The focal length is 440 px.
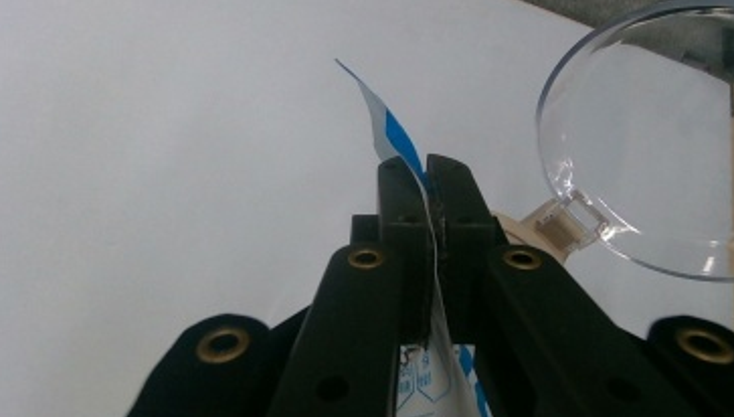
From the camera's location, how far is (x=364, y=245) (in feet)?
0.27

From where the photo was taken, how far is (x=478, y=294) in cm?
8.4

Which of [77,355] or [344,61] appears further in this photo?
[344,61]

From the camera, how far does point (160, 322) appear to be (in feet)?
0.73

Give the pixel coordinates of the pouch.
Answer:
[397,134]

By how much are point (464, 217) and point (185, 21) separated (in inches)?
10.59

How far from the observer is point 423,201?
0.318ft

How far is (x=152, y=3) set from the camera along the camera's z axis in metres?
0.29

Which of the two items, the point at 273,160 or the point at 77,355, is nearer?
the point at 77,355

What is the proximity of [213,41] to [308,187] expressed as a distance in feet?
0.39

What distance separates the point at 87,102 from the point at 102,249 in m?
0.09

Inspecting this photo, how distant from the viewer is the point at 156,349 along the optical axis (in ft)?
0.71

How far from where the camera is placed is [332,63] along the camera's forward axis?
28.7 cm

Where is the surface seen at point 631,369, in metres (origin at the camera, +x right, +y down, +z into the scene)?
(0.033, 0.020, 0.053)

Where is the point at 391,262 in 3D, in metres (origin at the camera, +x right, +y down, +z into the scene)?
(0.004, 0.009, 0.078)

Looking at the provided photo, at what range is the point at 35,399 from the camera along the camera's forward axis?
0.673 ft

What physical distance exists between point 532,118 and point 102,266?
0.27 metres

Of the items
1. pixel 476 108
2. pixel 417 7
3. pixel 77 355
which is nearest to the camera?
pixel 77 355
